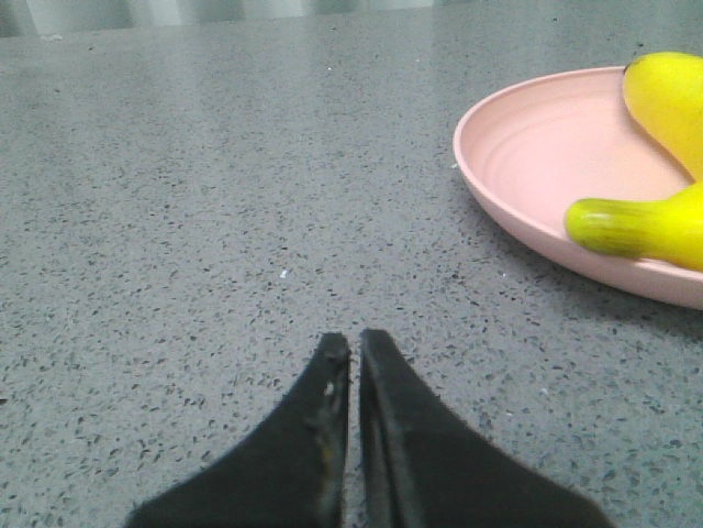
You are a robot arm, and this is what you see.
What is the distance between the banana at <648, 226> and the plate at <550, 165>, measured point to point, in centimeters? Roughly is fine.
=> ~12 cm.
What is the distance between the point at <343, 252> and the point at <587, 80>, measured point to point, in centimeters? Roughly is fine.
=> ~19 cm.
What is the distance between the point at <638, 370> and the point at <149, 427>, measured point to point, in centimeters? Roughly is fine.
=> ~15 cm.
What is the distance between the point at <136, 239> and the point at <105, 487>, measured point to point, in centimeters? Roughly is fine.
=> ~13 cm.
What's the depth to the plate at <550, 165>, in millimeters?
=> ~275 mm.
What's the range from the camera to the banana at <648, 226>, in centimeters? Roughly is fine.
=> ~16 cm.
